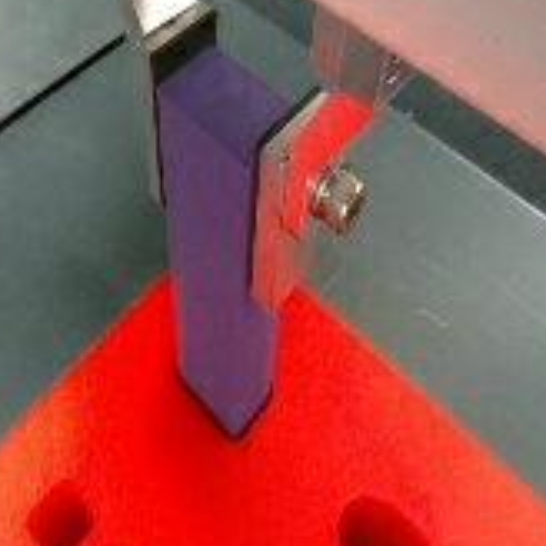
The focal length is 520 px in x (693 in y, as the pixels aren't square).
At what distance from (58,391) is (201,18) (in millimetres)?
117

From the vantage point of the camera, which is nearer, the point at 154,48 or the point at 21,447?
the point at 154,48

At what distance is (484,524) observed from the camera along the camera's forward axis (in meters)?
0.184

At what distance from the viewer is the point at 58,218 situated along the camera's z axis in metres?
0.299

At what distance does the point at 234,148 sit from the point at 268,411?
9.2 cm

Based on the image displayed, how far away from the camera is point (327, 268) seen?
29.9 cm

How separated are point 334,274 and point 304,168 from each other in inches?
6.93

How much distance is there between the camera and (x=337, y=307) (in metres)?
0.286

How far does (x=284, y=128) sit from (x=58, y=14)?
0.296 meters

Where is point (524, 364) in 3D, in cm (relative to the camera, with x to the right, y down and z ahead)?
(12.6, 3.5, 27.9)

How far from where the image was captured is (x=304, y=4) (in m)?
0.405

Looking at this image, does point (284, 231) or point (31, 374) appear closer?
point (284, 231)

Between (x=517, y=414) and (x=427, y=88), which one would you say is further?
(x=427, y=88)

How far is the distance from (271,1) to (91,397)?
0.304 m

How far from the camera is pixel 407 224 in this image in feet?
1.051

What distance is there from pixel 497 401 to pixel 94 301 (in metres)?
0.209

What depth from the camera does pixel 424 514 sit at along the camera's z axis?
0.183 m

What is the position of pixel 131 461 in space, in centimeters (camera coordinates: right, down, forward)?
(-5.1, 5.1, 18.0)

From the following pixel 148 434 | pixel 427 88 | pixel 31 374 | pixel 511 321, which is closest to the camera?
pixel 148 434

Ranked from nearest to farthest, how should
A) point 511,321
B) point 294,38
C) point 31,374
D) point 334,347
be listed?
1. point 334,347
2. point 31,374
3. point 511,321
4. point 294,38

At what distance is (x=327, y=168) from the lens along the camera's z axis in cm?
12.4

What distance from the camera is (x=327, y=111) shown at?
0.402ft

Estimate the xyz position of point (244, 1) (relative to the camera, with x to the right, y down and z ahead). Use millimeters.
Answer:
(-23, -161, 422)
